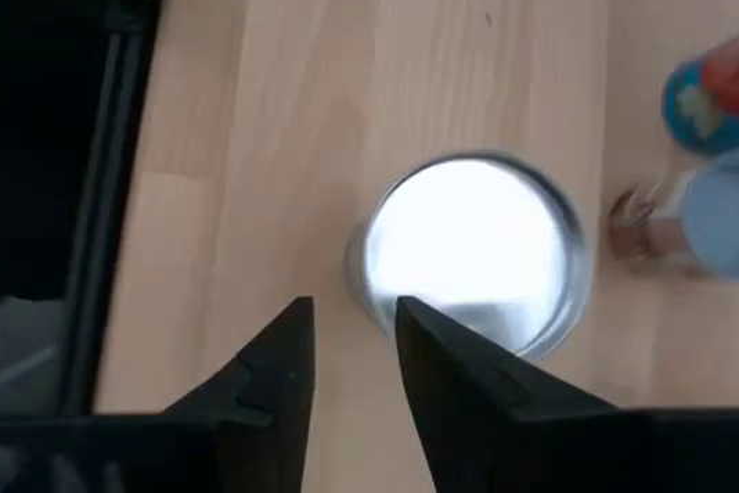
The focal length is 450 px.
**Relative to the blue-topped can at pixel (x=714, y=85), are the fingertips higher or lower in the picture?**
lower

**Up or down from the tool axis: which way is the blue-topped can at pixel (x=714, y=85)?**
up

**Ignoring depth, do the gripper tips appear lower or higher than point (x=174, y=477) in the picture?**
higher

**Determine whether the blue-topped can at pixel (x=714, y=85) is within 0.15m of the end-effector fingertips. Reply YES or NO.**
NO

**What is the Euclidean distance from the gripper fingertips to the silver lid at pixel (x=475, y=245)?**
1.9in

